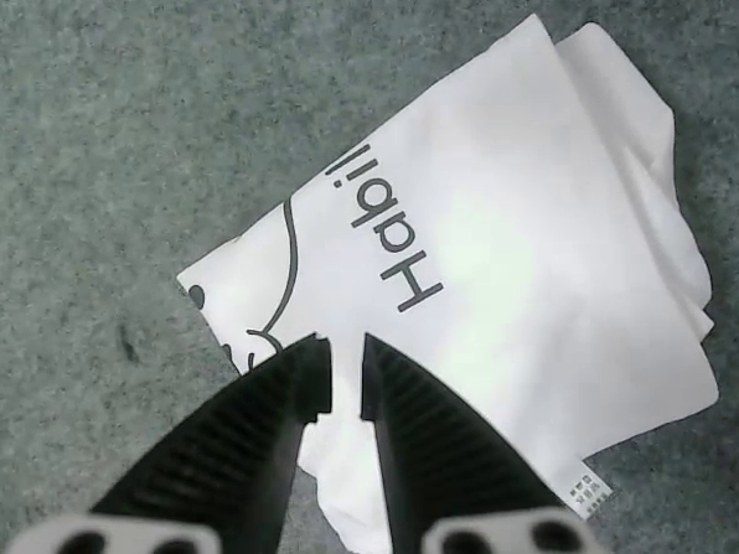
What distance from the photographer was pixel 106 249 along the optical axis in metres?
0.247

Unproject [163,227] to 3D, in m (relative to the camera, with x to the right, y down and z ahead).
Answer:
(-0.089, -0.021, 0.241)

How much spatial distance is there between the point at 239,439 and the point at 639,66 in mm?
191

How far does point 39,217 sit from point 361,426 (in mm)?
171

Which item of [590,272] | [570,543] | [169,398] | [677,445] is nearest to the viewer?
[570,543]

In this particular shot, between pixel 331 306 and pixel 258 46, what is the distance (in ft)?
0.360

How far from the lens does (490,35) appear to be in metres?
0.212

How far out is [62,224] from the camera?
0.250m

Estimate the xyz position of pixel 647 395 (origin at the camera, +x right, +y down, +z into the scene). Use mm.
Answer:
(94, 40, 193)

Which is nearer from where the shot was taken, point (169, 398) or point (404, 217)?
point (404, 217)

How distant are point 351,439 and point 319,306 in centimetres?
5.2

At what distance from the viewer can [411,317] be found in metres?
0.206

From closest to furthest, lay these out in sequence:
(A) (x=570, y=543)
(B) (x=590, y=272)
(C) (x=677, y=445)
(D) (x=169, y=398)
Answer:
(A) (x=570, y=543)
(B) (x=590, y=272)
(C) (x=677, y=445)
(D) (x=169, y=398)

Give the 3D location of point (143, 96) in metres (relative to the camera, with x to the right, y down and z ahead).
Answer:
(-0.095, -0.076, 0.238)

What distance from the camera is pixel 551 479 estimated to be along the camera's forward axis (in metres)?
0.192

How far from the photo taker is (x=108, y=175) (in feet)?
0.800

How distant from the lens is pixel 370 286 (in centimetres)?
20.8

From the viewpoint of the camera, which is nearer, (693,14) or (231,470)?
(231,470)

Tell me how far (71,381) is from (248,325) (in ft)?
0.336

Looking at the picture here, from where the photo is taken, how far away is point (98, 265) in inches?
9.78

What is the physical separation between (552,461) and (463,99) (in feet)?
0.414

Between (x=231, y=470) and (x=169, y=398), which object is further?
(x=169, y=398)

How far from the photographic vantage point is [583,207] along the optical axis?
0.185m
